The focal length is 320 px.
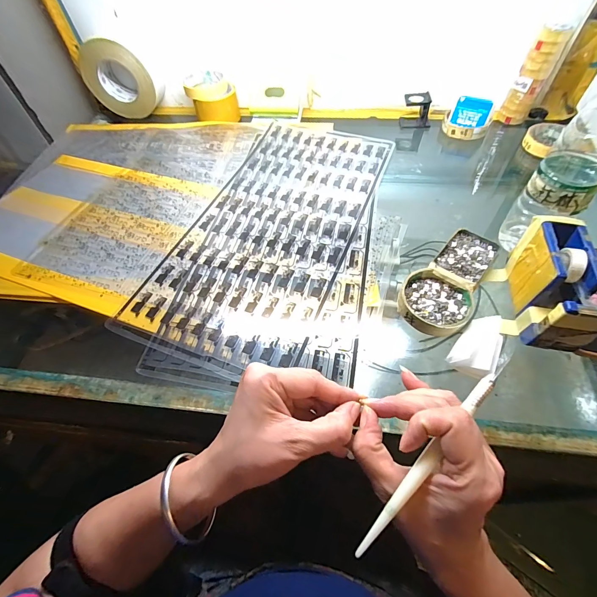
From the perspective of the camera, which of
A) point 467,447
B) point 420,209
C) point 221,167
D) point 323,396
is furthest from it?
point 420,209

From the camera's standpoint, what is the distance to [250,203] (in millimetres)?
514

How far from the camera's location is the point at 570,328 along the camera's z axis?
1.018ft

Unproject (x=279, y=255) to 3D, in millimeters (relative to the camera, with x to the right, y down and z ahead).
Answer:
(-26, -59, 444)

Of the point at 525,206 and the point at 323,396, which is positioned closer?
the point at 323,396

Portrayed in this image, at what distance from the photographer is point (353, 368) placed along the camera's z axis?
343 millimetres

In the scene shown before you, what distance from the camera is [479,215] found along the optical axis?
717 mm

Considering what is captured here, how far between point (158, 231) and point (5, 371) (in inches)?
10.09

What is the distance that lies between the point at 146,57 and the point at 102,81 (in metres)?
0.105

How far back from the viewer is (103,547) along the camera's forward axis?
0.757ft

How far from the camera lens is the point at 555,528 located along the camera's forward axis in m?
0.895

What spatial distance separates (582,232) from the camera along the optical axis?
1.128 ft

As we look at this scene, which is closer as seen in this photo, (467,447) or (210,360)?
(467,447)

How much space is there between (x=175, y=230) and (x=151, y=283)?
0.341 ft

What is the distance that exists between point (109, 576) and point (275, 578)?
0.770 feet

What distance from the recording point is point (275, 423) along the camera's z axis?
21.3 centimetres

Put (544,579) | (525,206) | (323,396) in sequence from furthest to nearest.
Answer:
1. (544,579)
2. (525,206)
3. (323,396)

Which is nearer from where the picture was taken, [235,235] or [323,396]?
[323,396]

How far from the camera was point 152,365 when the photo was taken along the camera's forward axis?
36.4 cm

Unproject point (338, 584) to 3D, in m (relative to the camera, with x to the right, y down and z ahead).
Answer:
(0.046, 0.335, 0.375)

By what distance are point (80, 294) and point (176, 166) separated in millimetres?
291

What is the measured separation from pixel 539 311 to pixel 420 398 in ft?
0.740

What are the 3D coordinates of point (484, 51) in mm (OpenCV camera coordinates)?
(364, -485, 628)
